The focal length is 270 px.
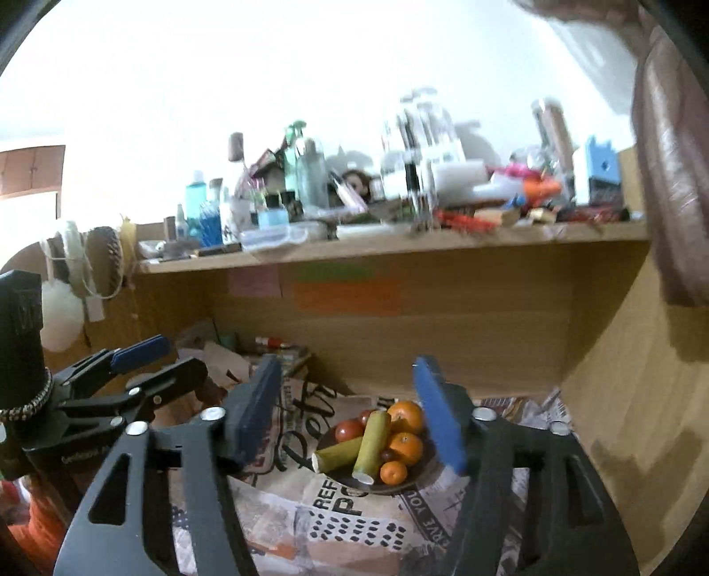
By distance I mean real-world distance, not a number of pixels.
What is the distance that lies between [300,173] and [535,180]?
0.306 m

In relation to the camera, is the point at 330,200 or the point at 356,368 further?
the point at 356,368

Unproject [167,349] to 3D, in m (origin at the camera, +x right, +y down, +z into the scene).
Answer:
(-0.153, 0.048, 0.193)

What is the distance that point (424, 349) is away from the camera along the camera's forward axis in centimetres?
47.3

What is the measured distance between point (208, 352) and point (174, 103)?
29.07 inches

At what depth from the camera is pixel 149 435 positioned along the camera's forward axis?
0.184 feet

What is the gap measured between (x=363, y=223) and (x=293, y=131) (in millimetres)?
272

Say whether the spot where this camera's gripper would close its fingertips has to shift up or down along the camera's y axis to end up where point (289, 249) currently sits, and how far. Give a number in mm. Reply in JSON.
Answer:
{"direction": "up", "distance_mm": 80}

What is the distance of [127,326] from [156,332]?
0.074 meters

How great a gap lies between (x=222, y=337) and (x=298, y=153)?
1.487 ft

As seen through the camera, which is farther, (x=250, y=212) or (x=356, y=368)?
(x=356, y=368)

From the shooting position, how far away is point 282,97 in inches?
17.99

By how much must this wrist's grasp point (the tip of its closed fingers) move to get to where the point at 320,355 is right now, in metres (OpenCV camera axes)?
(-0.056, 0.091, 0.424)

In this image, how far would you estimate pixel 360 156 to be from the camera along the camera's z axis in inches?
17.45

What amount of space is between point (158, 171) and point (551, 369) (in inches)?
43.50

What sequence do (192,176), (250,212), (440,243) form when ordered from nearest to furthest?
(440,243) → (250,212) → (192,176)

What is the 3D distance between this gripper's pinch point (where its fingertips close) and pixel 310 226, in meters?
0.169

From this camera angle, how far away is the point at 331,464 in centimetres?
32.9

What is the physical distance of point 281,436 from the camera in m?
0.451

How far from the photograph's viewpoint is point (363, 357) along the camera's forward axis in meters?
0.520

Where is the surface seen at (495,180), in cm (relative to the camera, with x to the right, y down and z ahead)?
(15.7, -11.9, 24.2)

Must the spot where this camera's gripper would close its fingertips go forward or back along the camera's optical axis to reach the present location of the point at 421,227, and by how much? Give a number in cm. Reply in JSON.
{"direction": "forward", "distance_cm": 9.6}

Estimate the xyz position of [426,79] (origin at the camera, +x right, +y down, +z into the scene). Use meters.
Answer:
(0.141, -0.382, 0.362)

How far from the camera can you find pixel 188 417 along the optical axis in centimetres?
47.1

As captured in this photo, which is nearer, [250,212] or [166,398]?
[166,398]

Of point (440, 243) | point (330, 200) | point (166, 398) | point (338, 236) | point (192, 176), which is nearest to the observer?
point (166, 398)

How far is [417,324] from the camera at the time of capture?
1.535 feet
